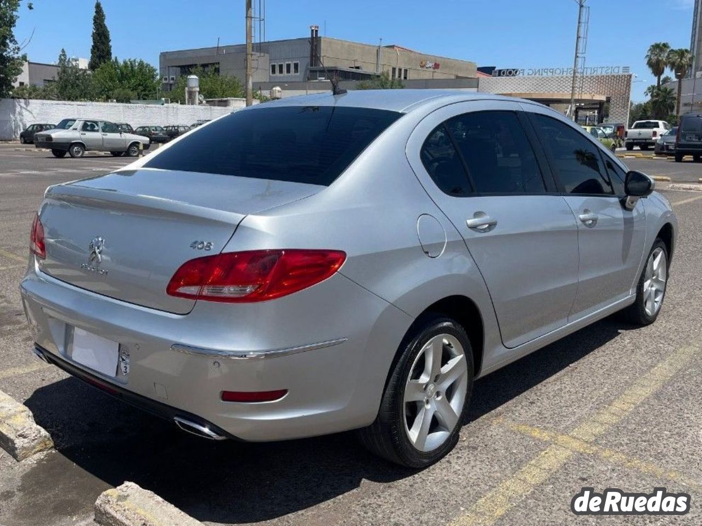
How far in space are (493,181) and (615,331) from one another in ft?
8.04

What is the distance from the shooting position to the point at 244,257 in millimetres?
2488

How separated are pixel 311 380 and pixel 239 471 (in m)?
0.84

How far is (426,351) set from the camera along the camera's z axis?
10.00 feet

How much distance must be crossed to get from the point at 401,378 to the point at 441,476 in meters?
0.57

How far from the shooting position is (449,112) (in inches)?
137

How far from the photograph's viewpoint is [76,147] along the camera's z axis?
28979mm

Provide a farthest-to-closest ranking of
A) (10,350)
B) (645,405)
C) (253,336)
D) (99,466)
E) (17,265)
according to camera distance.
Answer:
(17,265) → (10,350) → (645,405) → (99,466) → (253,336)

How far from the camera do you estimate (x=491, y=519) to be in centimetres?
280

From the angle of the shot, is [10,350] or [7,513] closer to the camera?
[7,513]

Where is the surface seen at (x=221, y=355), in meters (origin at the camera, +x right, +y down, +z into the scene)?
(-0.46, 0.33, 2.46)

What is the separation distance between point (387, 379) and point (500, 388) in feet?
5.13

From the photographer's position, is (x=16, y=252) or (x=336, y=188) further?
(x=16, y=252)

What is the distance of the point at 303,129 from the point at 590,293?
2.08m

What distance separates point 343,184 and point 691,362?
3097 millimetres

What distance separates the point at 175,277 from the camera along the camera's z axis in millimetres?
2582

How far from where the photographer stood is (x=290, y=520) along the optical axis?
278 cm

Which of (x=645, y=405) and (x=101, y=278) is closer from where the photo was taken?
(x=101, y=278)

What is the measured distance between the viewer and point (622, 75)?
67948 mm

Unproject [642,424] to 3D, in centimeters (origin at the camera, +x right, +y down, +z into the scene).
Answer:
(155, 86, 369)

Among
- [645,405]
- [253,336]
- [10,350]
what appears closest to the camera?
[253,336]

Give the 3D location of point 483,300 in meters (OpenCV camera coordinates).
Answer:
(0.63, 0.18, 3.29)

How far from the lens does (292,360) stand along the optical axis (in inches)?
99.8
